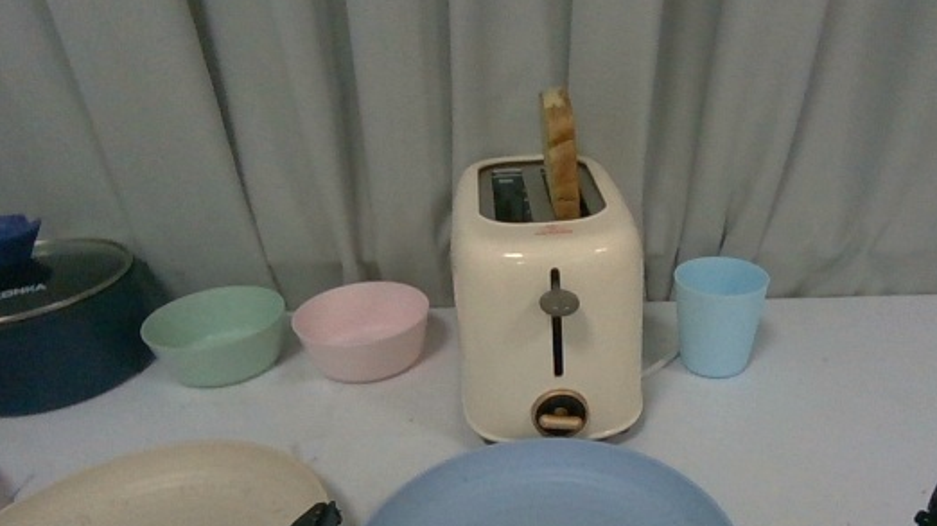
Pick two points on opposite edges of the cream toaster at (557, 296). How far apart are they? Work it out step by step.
True size ≈ 12.5 cm
Edge pixels: (456, 300), (641, 294)
Size in pixels = √((641 - 456)² + (300 - 294)²) = 185 px
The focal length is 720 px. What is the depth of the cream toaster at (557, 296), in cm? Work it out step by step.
Depth = focal length × true size / size in pixels = 720 × 12.5 / 185 = 48.6 cm
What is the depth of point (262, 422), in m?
0.568
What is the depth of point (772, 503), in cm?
47.5
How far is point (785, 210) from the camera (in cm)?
66.3
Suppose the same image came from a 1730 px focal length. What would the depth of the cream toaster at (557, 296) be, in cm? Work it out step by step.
Depth = focal length × true size / size in pixels = 1730 × 12.5 / 185 = 116.9 cm
